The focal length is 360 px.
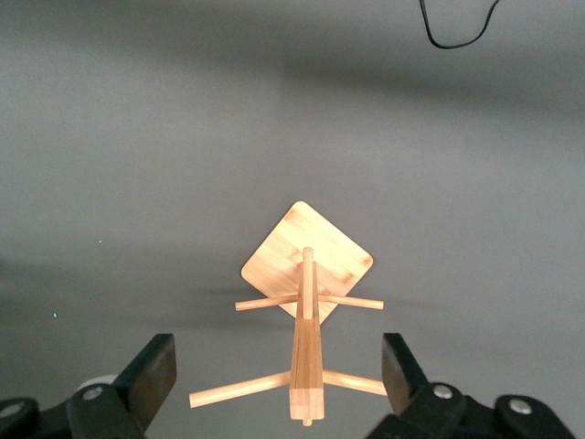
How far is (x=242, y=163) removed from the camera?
1.881 ft

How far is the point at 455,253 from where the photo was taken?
0.59 meters

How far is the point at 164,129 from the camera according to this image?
0.57 m

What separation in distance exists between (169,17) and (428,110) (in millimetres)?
429

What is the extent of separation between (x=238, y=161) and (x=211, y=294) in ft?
0.75

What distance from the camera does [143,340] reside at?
62.2 cm

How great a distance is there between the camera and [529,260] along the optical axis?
58.4 centimetres

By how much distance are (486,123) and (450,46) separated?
0.13m

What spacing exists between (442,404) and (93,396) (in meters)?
0.10

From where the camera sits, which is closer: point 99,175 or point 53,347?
point 99,175

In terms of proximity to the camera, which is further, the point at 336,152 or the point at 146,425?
the point at 336,152

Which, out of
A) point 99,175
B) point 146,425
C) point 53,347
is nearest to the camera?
point 146,425

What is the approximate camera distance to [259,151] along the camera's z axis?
1.870 ft

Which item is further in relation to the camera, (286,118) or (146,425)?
(286,118)

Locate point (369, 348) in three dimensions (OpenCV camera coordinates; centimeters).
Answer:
(13.0, 22.3, 61.5)

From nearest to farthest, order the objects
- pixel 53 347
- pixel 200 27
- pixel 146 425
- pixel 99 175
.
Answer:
pixel 146 425 → pixel 200 27 → pixel 99 175 → pixel 53 347

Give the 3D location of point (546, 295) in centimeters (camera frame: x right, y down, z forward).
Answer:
(42.4, 12.7, 59.3)

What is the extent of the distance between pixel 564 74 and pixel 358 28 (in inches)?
12.86

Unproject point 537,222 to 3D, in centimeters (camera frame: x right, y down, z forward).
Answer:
(39.8, 0.3, 57.5)

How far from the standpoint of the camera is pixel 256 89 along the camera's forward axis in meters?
0.56

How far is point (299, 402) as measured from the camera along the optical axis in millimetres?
256

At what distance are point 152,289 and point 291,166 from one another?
318 mm

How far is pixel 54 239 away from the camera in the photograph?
1.967ft
